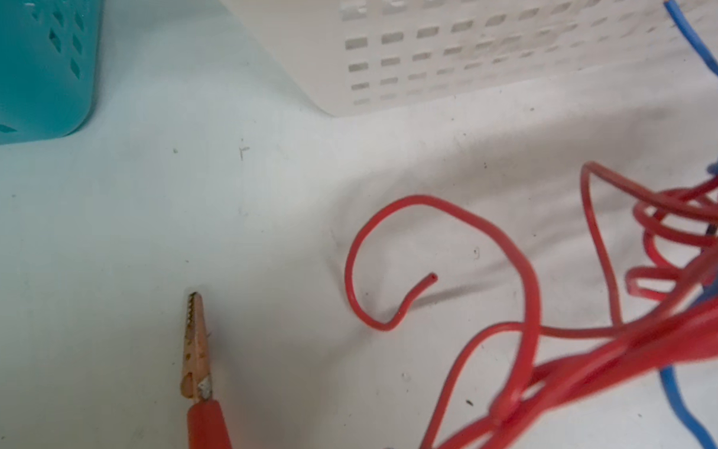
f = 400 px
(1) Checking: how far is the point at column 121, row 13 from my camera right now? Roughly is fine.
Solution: 21cm
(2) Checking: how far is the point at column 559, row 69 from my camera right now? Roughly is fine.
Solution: 17cm
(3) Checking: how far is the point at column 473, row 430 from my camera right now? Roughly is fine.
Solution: 8cm
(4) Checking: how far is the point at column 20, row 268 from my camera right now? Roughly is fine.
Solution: 17cm
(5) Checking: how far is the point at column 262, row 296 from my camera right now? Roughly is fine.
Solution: 16cm
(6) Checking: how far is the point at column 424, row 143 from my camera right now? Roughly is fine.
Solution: 17cm
